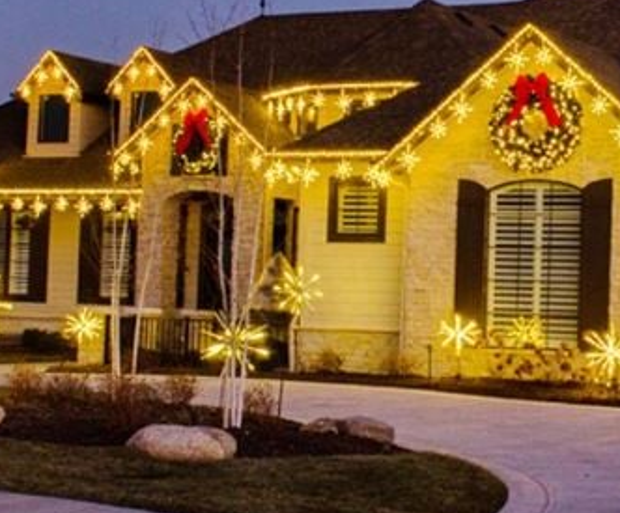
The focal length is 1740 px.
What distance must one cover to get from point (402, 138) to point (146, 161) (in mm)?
6394

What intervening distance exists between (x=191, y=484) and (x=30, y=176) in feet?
76.9

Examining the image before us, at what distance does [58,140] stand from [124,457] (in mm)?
23093

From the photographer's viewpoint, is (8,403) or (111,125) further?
(111,125)

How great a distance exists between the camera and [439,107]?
94.3ft

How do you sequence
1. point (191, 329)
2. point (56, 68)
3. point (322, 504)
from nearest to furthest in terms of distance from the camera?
point (322, 504), point (191, 329), point (56, 68)

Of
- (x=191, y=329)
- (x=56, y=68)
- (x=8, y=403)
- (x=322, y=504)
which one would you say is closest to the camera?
(x=322, y=504)

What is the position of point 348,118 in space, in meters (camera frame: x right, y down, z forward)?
(0.70, -2.53, 31.72)

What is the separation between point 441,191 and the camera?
2902cm

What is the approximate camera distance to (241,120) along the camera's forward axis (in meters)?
31.0

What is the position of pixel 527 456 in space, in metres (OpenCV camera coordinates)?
(2.21, 2.03, 17.66)

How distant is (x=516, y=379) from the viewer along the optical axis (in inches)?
1093

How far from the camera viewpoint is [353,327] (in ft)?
99.1

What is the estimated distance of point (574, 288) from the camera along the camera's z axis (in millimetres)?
27900

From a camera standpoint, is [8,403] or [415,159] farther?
[415,159]

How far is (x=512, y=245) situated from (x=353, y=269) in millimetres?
3281

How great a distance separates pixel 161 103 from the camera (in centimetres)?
3515

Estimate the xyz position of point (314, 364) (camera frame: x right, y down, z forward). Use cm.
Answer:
(8, 188, 3026)

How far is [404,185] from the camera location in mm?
30260

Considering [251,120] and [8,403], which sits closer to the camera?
[8,403]

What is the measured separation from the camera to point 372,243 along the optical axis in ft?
99.8

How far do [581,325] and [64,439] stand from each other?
12.1 m

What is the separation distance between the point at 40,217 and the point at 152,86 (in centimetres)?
371
